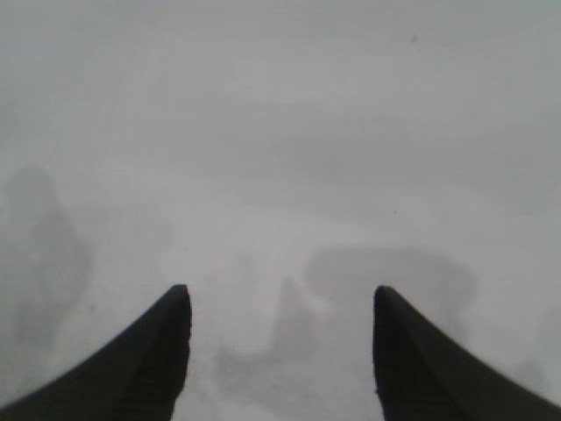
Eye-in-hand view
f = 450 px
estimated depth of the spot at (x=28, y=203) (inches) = 13.3
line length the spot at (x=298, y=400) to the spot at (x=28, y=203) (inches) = 9.5
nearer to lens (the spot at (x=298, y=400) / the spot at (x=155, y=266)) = spot at (x=298, y=400)
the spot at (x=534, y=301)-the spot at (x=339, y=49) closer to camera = spot at (x=534, y=301)
